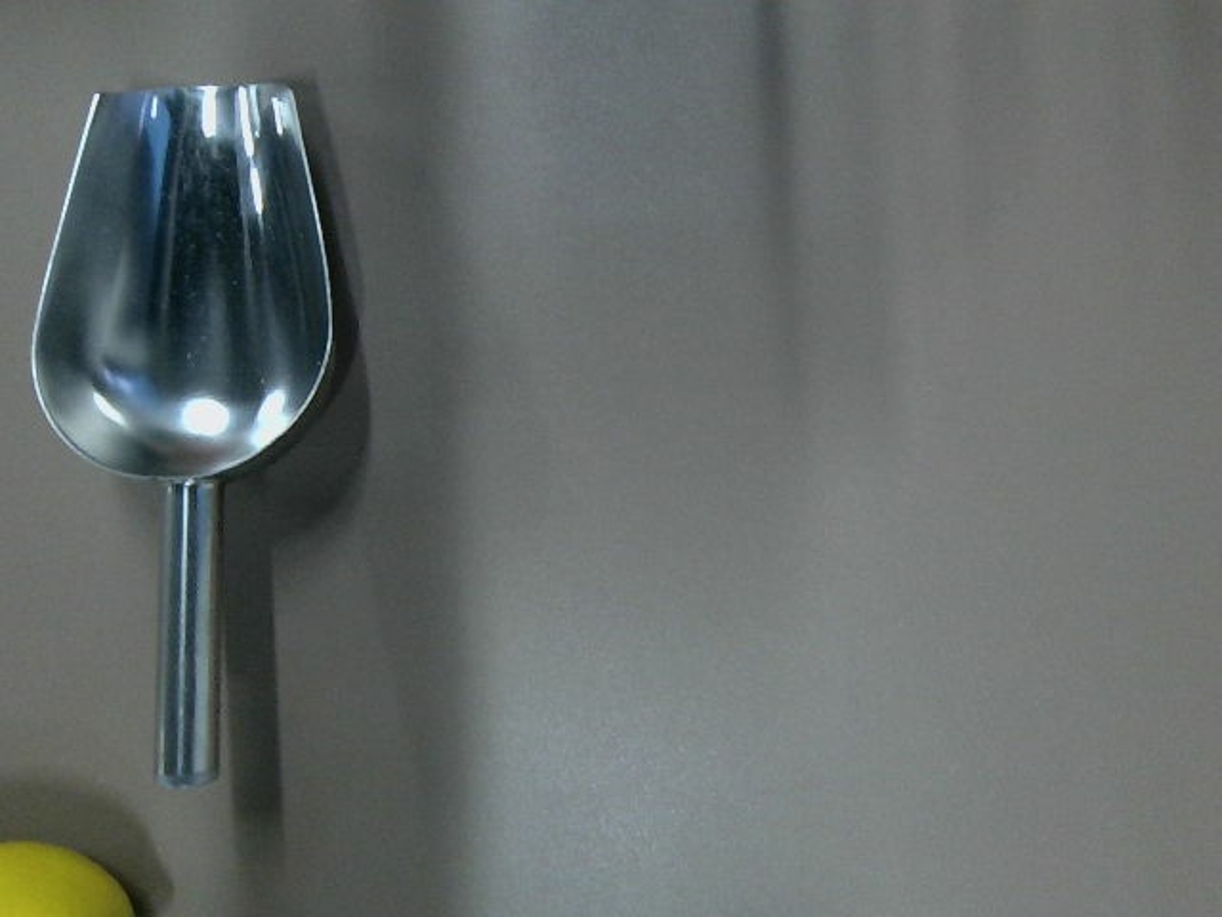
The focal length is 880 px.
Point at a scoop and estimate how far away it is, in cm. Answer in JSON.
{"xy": [184, 310], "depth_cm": 30.2}
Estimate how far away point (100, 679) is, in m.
0.329
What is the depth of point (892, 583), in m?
0.328
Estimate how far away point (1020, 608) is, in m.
0.329
